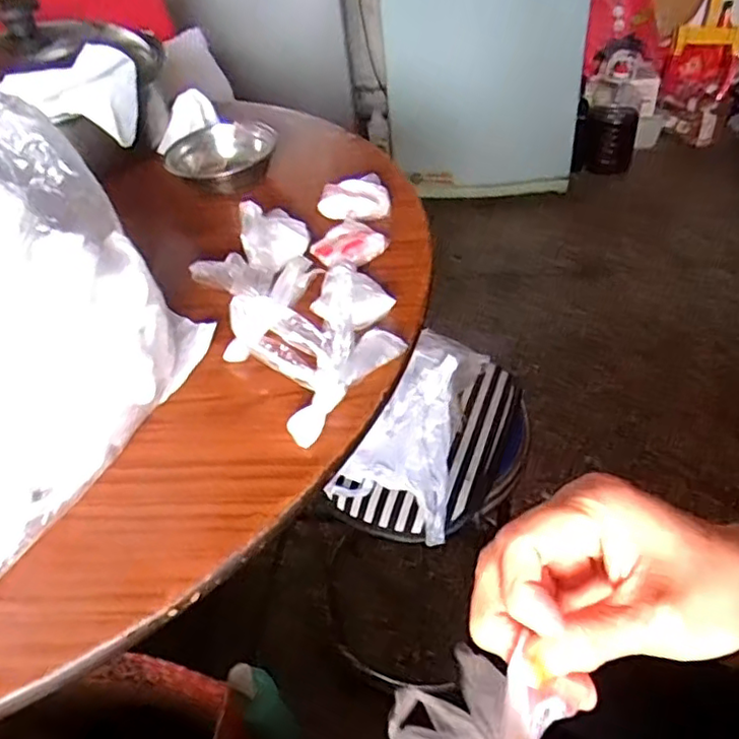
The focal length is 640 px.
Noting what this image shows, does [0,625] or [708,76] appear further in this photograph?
[708,76]

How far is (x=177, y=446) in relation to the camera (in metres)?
0.450

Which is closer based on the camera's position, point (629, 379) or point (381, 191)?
point (381, 191)

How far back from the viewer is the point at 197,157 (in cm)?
69.5

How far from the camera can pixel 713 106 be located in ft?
7.130

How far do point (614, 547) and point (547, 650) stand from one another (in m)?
0.050

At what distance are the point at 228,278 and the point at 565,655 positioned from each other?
40.0 cm

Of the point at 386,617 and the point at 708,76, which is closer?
the point at 386,617

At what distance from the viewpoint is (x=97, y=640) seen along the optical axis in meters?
0.352

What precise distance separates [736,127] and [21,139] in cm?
248.9

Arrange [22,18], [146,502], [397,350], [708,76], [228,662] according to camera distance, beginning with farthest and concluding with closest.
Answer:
[708,76] > [228,662] > [22,18] > [397,350] > [146,502]

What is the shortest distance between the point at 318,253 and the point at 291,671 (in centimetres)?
75.1

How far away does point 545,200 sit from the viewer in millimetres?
2031

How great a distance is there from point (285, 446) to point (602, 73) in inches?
85.03

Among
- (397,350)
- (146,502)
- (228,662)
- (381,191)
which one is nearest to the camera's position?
(146,502)

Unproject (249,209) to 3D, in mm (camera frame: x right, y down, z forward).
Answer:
(-105, -139, 558)

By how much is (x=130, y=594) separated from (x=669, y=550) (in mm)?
288

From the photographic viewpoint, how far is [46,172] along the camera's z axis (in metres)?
0.385

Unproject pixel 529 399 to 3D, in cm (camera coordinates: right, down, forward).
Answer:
(35.7, 6.7, 142.8)

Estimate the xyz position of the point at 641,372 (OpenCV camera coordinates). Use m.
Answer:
(0.638, 0.006, 1.504)

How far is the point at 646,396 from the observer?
1455 millimetres

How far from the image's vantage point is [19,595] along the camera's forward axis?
38.0cm

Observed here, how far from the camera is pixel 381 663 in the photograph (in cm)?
104.8
